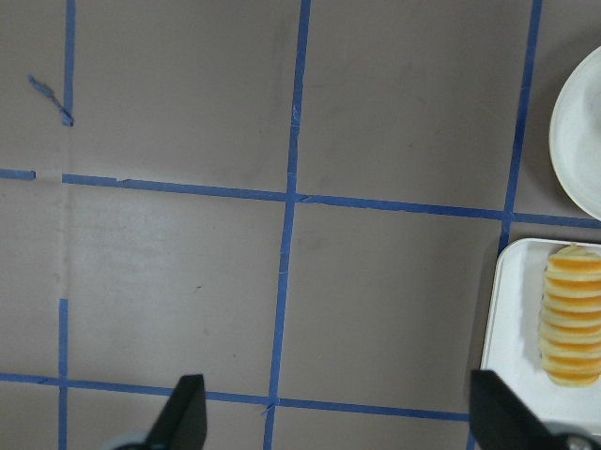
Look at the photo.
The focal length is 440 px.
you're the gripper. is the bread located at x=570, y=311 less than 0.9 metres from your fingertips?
Yes

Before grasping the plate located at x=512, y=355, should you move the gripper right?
Yes

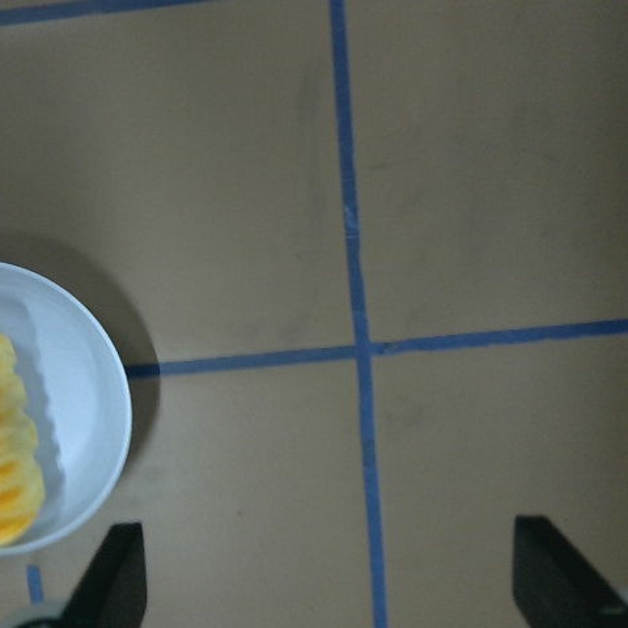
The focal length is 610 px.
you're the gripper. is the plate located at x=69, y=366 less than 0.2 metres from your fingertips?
No

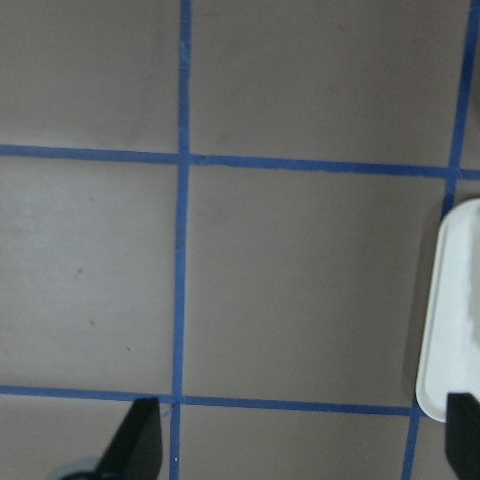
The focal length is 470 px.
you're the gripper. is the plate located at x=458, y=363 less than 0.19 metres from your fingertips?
No

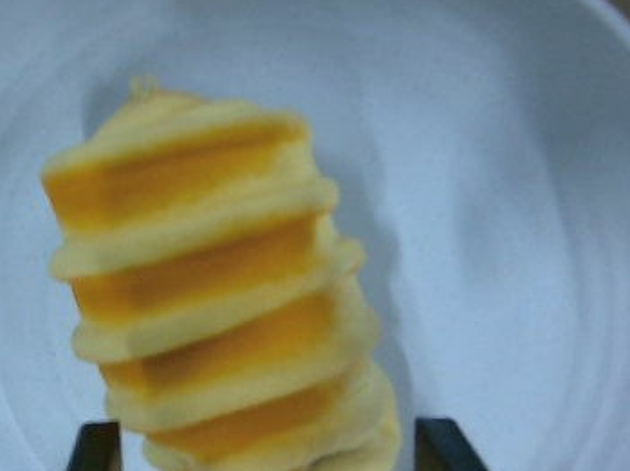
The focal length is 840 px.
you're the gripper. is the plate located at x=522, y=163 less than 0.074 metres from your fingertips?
No

